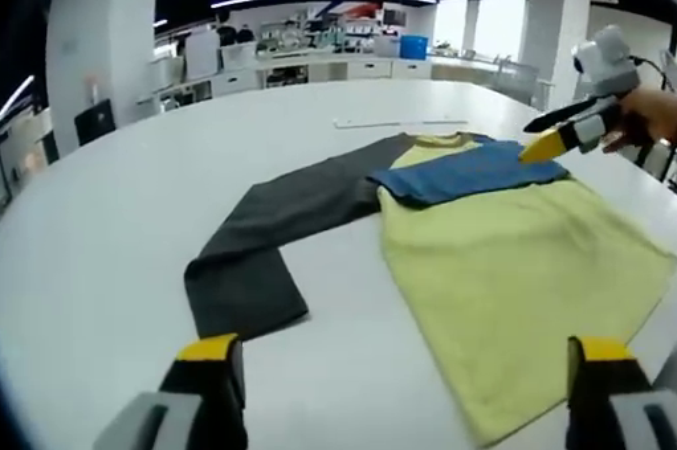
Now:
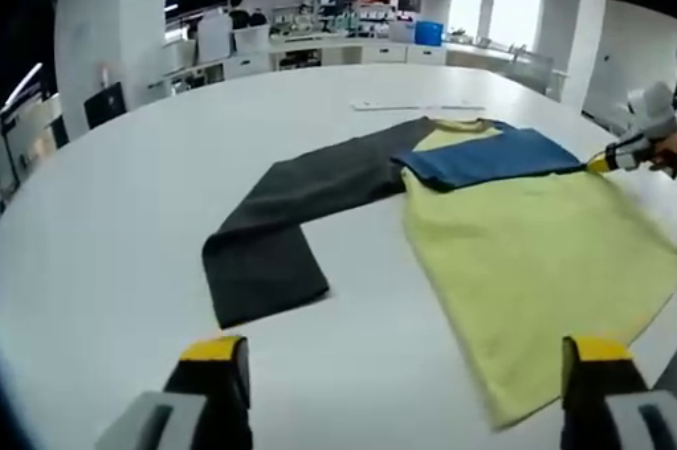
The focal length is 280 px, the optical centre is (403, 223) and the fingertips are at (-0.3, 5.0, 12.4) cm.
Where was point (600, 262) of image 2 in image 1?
[583, 272]
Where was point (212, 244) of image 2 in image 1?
[193, 268]
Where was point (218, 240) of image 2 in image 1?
[199, 265]
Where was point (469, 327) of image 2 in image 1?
[447, 348]
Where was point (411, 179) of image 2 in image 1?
[386, 197]
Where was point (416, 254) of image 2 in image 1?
[392, 274]
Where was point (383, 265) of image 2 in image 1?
[360, 286]
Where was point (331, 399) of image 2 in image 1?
[314, 421]
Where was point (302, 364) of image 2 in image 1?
[284, 387]
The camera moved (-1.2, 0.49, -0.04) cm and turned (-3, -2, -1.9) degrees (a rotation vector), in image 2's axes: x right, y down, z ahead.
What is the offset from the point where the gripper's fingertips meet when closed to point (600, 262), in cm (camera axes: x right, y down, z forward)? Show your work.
Same point in image 1: (583, 272)
Lens distortion: too large to triangulate
Estimated depth ≈ 23.2 cm
Right of the camera ≈ 20.2 cm
Down from the camera ≈ 4.0 cm
Offset = (right, down, depth) - fingertips = (20.2, 4.0, 23.2) - (-0.3, 5.0, 12.4) = (20.5, -1.0, 10.8) cm
Between the fingers? no
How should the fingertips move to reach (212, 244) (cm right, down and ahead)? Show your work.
Same point in image 1: (193, 268)
Lens distortion: too large to triangulate
Estimated depth ≈ 20.5 cm
Right of the camera ≈ -16.8 cm
Down from the camera ≈ 1.8 cm
Offset = (right, down, depth) - fingertips = (-16.8, 1.8, 20.5) - (-0.3, 5.0, 12.4) = (-16.5, -3.2, 8.1) cm
Between the fingers? no
